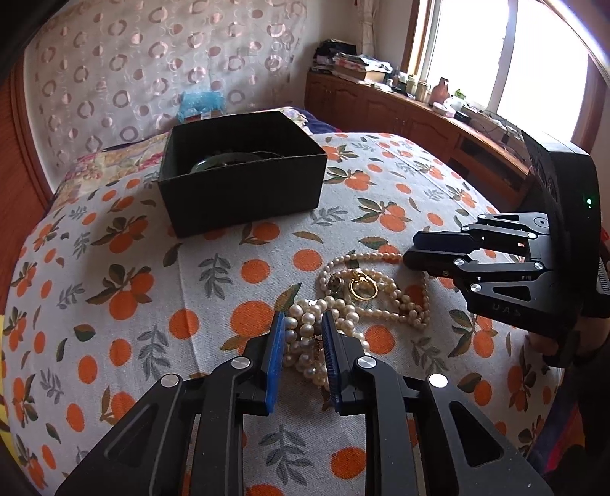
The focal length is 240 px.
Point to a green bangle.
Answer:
[214,162]

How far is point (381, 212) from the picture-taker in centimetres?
22.1

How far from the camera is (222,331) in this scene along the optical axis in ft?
0.430

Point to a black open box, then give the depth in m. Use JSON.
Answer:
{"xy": [244, 179], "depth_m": 0.157}

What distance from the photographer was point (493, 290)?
0.347 feet

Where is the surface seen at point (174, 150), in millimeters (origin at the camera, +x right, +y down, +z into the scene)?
(-135, -114, 197)

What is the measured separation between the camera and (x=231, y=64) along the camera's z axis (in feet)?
4.315

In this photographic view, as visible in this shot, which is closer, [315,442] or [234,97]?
[315,442]

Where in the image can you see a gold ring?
[363,289]

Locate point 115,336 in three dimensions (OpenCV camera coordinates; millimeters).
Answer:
(-128, 52, 114)

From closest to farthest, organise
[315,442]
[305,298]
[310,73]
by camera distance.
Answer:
[315,442], [305,298], [310,73]

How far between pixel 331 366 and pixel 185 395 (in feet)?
0.173

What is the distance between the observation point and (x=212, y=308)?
14.0 centimetres

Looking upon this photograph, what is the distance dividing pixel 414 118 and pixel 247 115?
1.313 m

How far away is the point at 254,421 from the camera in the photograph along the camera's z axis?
0.331 feet

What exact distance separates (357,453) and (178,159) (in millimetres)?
295

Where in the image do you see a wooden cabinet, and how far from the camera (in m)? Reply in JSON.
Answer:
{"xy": [419, 118], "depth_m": 1.066}

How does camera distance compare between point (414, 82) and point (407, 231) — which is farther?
point (414, 82)

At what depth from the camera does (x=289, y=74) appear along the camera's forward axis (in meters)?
1.584

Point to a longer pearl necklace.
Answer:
(396, 295)

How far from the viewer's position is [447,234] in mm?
167

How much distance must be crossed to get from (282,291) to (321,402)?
2.98 inches
